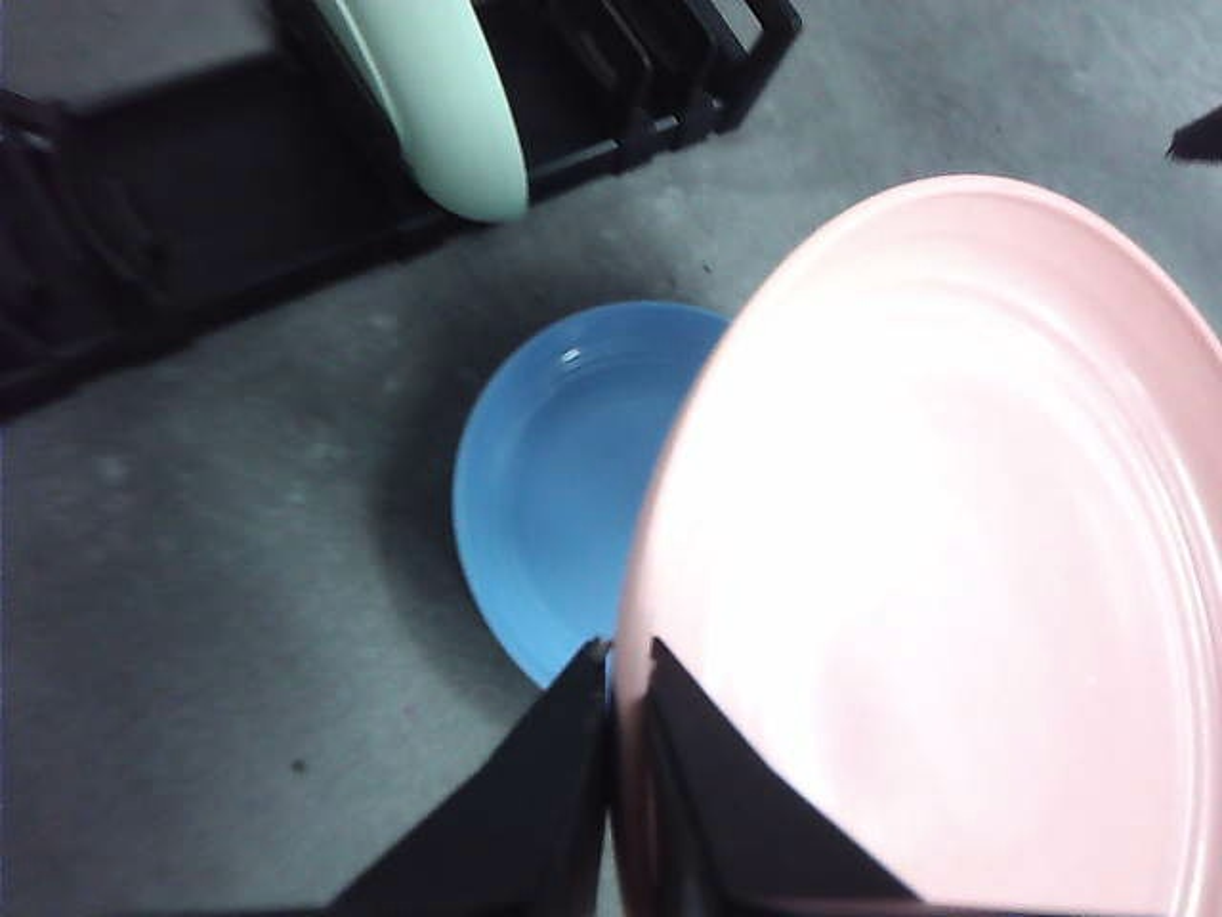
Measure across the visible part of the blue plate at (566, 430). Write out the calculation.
True size: about 16.3 cm
Edges: (498, 639), (622, 304)
Size in the image = sqrt((622 - 498)^2 + (639 - 304)^2) = 357 px
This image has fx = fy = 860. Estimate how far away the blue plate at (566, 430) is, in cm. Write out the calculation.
Depth = focal length * true size / size in the image = 860 * 16.3 / 357 = 39.3 cm
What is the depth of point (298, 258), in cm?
37.4
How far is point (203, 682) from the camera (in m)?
0.33
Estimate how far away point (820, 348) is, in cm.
16.8
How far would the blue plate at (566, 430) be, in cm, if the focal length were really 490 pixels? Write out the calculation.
Depth = focal length * true size / size in the image = 490 * 16.3 / 357 = 22.4 cm
